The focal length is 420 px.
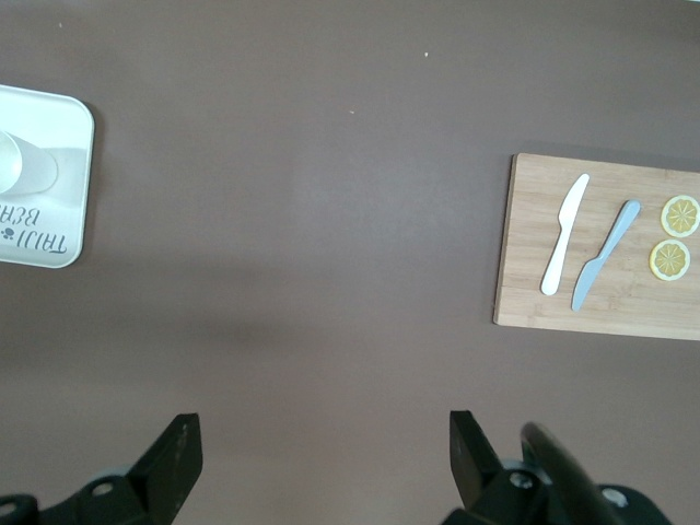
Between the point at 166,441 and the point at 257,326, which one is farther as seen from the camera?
the point at 257,326

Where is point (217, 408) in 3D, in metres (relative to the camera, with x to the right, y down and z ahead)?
(-0.188, 0.201, 0.587)

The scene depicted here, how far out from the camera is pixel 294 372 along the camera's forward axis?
1.933 feet

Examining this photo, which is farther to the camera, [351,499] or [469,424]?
[351,499]

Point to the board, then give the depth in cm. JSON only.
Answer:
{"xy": [525, 241], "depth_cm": 58.1}

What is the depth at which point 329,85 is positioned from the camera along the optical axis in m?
0.560

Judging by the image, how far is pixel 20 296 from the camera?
55.8cm

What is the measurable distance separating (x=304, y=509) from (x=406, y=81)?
2.025ft

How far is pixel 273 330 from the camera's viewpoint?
0.583m

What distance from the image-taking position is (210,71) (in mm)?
549

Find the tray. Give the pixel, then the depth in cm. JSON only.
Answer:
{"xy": [66, 120], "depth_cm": 53.8}

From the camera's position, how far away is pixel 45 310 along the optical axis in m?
0.561

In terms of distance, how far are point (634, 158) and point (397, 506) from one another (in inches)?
23.90

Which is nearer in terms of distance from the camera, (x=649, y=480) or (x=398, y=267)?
(x=398, y=267)

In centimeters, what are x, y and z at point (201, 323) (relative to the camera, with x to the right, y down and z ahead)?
(-20.5, 8.0, 57.6)

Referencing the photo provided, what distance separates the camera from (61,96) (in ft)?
1.749

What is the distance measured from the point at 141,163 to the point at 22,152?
12.5 cm

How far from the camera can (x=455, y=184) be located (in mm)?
582

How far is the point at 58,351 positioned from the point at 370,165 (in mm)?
491
